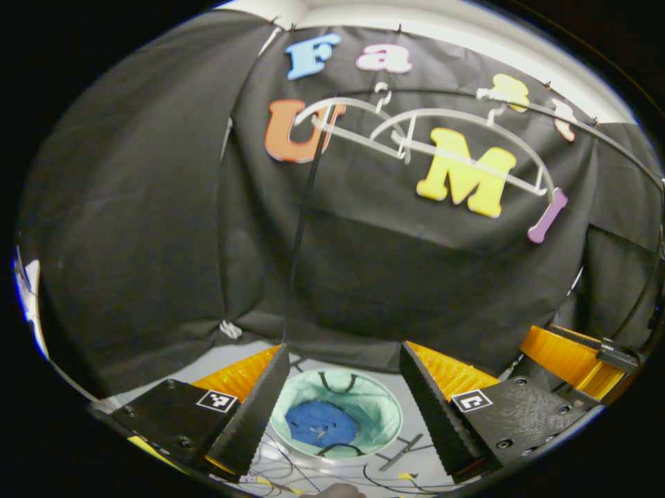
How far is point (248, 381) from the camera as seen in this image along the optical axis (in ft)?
0.306

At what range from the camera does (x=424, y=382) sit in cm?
9.0

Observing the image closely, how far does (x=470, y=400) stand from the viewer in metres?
0.058

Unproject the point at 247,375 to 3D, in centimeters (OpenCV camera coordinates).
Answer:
(-4.9, 8.0, 9.9)

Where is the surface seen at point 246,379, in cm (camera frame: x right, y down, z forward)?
(-4.9, 8.0, 9.5)

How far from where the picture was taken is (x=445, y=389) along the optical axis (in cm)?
7.8

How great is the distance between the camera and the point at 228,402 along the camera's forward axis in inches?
2.54

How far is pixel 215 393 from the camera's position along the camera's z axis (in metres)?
0.069

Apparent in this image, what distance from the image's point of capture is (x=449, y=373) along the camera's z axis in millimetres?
91

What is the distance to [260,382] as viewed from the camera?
9.1cm

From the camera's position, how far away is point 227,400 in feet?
0.216
